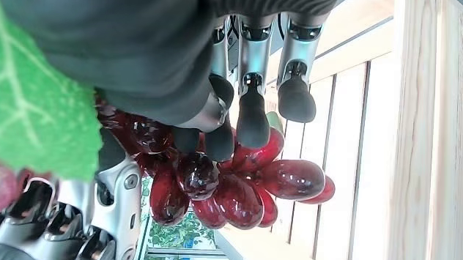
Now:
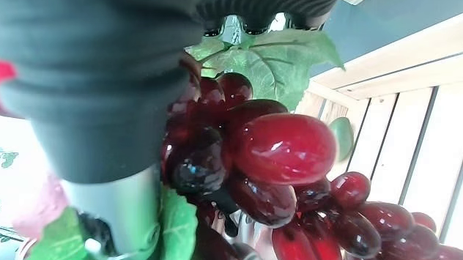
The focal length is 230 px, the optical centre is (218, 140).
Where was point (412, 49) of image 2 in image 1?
hidden
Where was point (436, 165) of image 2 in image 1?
[345, 141]
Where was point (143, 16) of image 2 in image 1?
on the gripper
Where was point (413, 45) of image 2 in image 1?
hidden
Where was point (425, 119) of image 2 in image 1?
[331, 104]
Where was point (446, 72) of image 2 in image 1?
[338, 61]
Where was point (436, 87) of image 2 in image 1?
[335, 76]
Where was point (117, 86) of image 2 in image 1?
on the gripper
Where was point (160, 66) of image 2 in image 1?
on the gripper
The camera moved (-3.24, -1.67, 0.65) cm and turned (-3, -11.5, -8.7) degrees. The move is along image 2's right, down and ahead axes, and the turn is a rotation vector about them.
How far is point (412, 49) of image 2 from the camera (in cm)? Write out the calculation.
Match in image 1: hidden, so can't triangulate
Estimated depth ≈ 33.4 cm
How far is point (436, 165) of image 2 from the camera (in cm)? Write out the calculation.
Match in image 1: (345, 141)
Lens distortion: small
With the camera's turn undone = (345, 141) rotated by (3, 11.5, 8.7) degrees = (412, 154)
Disparity in x = 412 - 436 = -24 px
Pixels from centre = 412 - 218 = 194 px
Depth = (focal length · move right - pixels from centre · move ahead) / disparity = (230 · (-3.24) - 194 · 0.65) / (-24) = (-745.2 - 126.1) / (-24) = -871.3 / (-24) = 36.3 cm
